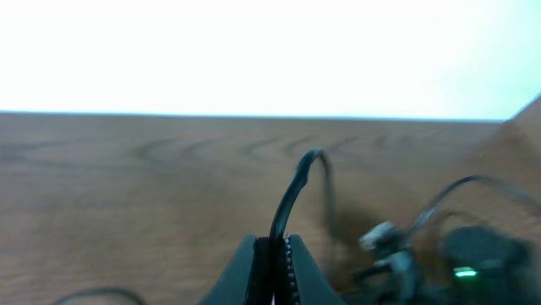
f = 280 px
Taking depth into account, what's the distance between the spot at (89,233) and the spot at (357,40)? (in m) 0.567 m
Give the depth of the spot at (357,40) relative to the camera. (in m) 0.532 m
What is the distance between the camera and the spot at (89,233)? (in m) 0.400 m
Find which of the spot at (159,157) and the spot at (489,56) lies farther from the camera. the spot at (489,56)
